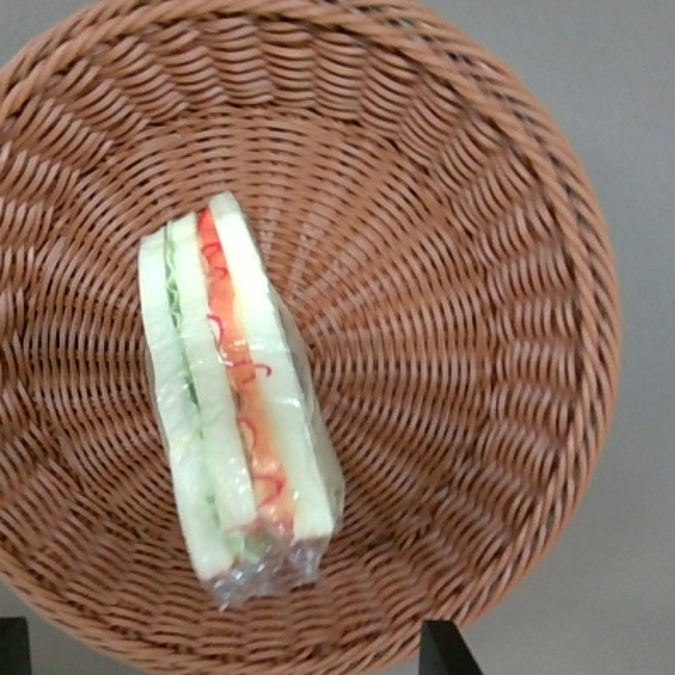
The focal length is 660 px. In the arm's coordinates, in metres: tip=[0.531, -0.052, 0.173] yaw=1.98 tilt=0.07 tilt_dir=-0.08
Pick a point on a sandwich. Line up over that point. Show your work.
Sandwich: pixel (230, 409)
Going straight down, the gripper lands at: (243, 555)
Error right in the picture ≈ -0.005 m
Error up in the picture ≈ 0.040 m
Picture right, in the arm's axes = (cos(yaw), sin(yaw)) = (cos(1.98), sin(1.98)) = (-0.398, 0.917)
Picture up, in the arm's axes = (-sin(yaw), cos(yaw)) = (-0.917, -0.398)
Move = error right × picture right + error up × picture up = -0.005 × (-0.398, 0.917) + 0.040 × (-0.917, -0.398) = (-0.035, -0.021) m
Target = tip + move = (0.531, -0.052) + (-0.035, -0.021) = (0.496, -0.073) m
Length of the move = √((-0.035)² + (-0.021)²) = 0.041 m
Already lined up (within 0.02 m)? 0.041 ≥ 0.02, so no
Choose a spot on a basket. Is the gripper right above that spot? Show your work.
Basket: pixel (479, 340)
Going straight down, the gripper lands at: (243, 555)
Error right in the picture ≈ 0.101 m
Error up in the picture ≈ 0.053 m
Picture right, in the arm's axes = (cos(yaw), sin(yaw)) = (cos(1.98), sin(1.98)) = (-0.398, 0.917)
Picture up, in the arm's axes = (-sin(yaw), cos(yaw)) = (-0.917, -0.398)
Move = error right × picture right + error up × picture up = 0.101 × (-0.398, 0.917) + 0.053 × (-0.917, -0.398) = (-0.089, 0.072) m
Target = tip + move = (0.531, -0.052) + (-0.089, 0.072) = (0.442, 0.020) m
Length of the move = √((-0.089)² + 0.072²) = 0.114 m
Lined up (within 0.02 m)? 0.114 ≥ 0.02, so no
